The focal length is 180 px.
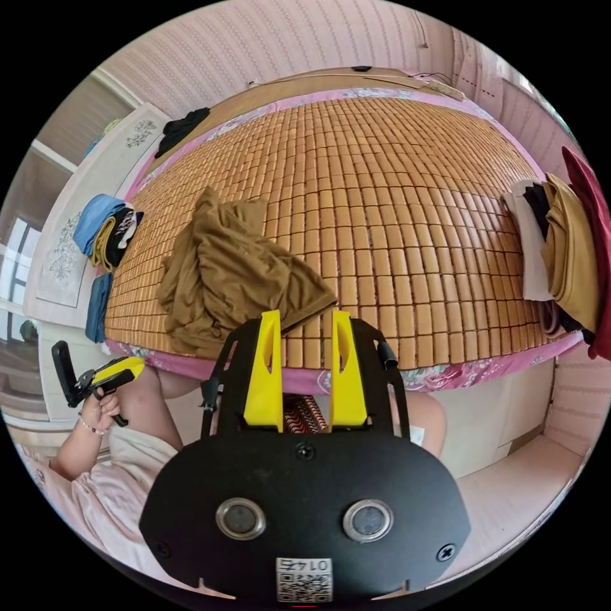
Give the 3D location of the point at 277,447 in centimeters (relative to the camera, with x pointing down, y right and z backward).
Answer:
(4.1, -0.9, -4.5)

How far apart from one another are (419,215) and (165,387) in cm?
73.6

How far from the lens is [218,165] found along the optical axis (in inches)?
14.78

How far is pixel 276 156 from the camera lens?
31.6 centimetres

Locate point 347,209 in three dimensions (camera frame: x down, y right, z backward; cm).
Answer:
(-15.5, 6.2, -24.2)

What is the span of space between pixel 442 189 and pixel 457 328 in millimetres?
232

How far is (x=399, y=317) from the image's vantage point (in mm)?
203

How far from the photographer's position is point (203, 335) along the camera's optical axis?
0.852ft

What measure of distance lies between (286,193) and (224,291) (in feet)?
0.665

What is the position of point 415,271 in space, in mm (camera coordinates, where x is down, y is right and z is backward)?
(-53, 143, -205)

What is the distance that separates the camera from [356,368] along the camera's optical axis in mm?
76

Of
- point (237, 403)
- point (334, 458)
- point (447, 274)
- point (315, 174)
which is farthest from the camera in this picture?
point (315, 174)

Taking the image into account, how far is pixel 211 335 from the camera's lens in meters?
0.257

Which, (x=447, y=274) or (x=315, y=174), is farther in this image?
(x=315, y=174)

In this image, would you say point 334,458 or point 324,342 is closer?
point 334,458

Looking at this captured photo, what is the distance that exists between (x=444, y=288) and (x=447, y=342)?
7.0cm

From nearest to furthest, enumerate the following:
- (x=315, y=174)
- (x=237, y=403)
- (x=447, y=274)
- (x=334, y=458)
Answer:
(x=334, y=458), (x=237, y=403), (x=447, y=274), (x=315, y=174)

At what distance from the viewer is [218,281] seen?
24.7 centimetres

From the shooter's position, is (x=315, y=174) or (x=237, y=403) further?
(x=315, y=174)

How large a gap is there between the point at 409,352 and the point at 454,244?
0.563 ft

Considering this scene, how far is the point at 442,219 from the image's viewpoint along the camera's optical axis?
0.668ft

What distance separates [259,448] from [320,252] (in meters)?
0.236

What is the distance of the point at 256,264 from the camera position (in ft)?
0.779
